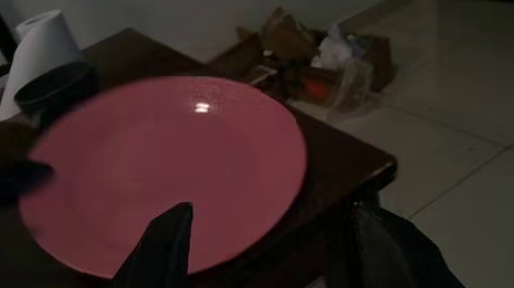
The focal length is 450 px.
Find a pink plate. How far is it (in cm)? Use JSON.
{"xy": [157, 142], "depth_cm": 39.0}
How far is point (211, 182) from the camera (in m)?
0.341
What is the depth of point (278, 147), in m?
0.344
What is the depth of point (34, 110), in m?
0.457
